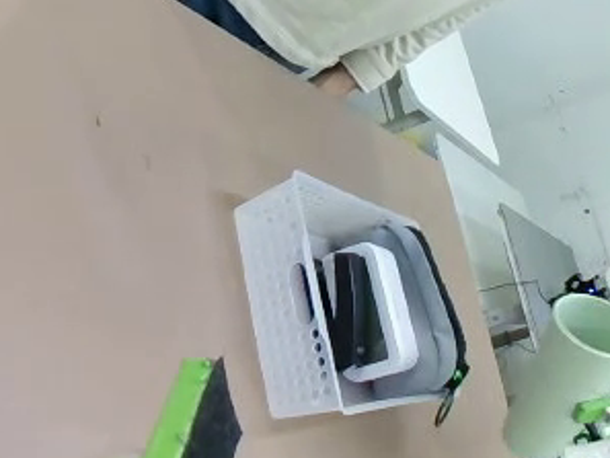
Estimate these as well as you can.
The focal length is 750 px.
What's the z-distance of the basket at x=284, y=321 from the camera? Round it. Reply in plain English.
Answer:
Looking through the camera, the basket at x=284, y=321 is about 63 cm away.
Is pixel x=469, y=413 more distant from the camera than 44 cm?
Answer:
Yes.
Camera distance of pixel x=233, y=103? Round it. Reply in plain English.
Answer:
In camera coordinates, pixel x=233, y=103 has a depth of 74 cm.
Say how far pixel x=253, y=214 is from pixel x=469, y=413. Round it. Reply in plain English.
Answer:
A string stretched from pixel x=253, y=214 to pixel x=469, y=413 would measure 54 cm.
